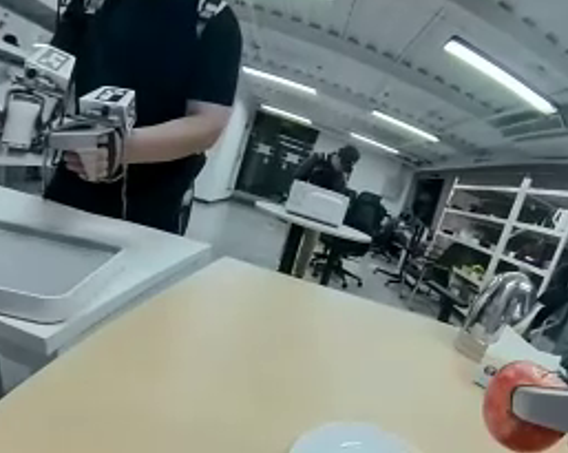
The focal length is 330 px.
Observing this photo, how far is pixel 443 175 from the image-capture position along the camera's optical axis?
5.006 metres

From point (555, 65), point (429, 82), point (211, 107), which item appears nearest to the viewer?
point (211, 107)

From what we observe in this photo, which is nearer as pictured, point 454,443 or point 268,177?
point 454,443

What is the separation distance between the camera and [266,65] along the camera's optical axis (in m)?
5.433

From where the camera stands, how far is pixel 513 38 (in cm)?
213.2

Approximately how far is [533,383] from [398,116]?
5.569m

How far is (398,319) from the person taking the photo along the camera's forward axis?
0.721m

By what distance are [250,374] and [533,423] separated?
12.04 inches

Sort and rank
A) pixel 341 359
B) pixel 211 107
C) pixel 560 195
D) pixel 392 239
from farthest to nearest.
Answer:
pixel 392 239 > pixel 560 195 > pixel 211 107 > pixel 341 359

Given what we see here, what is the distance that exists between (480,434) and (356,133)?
550.1cm

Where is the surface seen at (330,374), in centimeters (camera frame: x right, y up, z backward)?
(5.5, -19.5, -41.2)

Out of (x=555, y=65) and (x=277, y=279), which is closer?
(x=277, y=279)

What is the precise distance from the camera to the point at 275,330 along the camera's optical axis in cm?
51.0

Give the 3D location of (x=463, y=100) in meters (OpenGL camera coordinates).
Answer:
(2.183, 1.754, -3.966)

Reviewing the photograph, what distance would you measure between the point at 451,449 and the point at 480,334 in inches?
14.84

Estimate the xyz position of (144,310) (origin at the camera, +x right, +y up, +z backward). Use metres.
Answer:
(-0.200, -0.109, -0.471)

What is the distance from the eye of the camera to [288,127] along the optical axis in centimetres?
579.9

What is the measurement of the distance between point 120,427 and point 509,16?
3.165m

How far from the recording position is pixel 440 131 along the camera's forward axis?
16.405 feet

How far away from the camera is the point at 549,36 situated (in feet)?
6.811

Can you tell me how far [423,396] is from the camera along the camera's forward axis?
39.7cm

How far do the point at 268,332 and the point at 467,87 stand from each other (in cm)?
433.2

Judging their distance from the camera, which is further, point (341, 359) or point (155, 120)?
point (155, 120)
